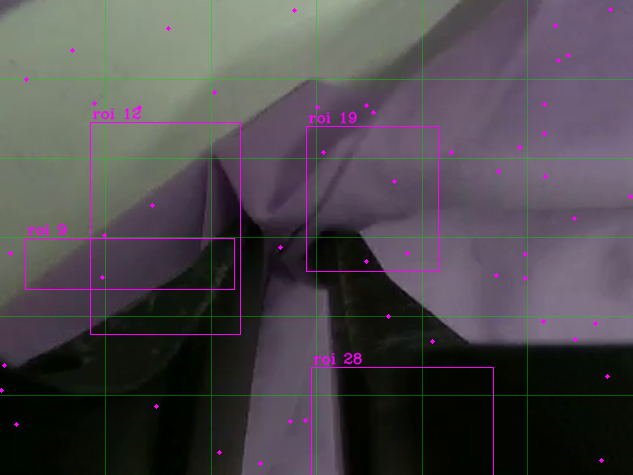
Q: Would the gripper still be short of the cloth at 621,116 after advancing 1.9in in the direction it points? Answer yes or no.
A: no
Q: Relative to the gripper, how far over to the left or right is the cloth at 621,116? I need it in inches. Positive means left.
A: -2.7
